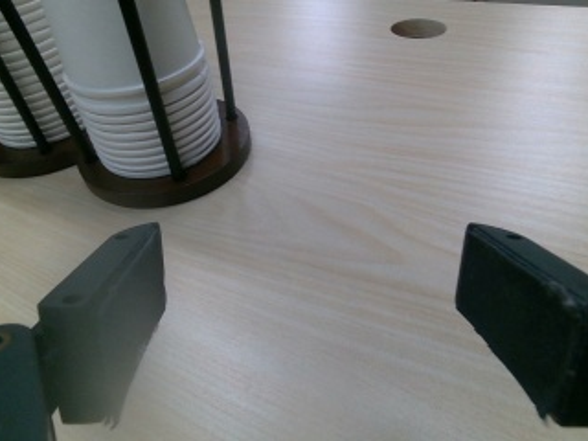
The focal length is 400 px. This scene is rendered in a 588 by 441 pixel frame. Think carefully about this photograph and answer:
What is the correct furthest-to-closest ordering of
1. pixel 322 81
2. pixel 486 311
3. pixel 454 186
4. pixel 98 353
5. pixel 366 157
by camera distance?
1. pixel 322 81
2. pixel 366 157
3. pixel 454 186
4. pixel 486 311
5. pixel 98 353

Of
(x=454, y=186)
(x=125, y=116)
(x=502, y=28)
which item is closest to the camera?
(x=125, y=116)

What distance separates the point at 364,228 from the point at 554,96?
0.179 m

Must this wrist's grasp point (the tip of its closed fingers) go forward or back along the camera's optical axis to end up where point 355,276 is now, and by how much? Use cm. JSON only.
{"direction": "forward", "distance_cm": 6.3}

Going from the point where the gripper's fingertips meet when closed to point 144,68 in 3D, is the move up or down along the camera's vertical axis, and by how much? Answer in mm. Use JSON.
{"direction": "up", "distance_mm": 73}

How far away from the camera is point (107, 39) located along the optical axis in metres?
0.171

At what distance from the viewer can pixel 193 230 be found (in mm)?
203

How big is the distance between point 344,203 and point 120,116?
121mm

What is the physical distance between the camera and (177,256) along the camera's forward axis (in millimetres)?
191

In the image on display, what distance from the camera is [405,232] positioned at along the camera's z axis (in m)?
0.192

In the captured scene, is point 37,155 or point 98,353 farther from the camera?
point 37,155

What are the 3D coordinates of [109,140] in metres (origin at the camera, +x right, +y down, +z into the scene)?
(-0.097, -0.042, 0.205)

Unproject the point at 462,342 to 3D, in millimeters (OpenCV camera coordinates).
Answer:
(62, 45, 151)

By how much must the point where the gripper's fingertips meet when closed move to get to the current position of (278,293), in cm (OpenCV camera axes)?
(-1.0, 2.5, 6.0)

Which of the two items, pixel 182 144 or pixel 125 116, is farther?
pixel 182 144

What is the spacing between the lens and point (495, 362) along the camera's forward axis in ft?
0.473

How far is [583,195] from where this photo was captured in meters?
0.201

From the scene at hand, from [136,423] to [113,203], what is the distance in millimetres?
124

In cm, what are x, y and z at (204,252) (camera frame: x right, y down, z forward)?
(-4.3, 1.6, 19.2)

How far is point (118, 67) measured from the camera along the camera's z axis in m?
0.178

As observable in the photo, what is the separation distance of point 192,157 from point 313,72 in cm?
15.1

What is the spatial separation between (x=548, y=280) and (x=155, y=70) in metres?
0.176

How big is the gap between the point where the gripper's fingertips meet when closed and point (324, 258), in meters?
0.073

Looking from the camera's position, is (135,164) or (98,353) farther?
(135,164)

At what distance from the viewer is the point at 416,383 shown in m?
0.141

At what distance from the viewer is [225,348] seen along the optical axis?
0.510ft

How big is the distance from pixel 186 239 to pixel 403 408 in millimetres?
123
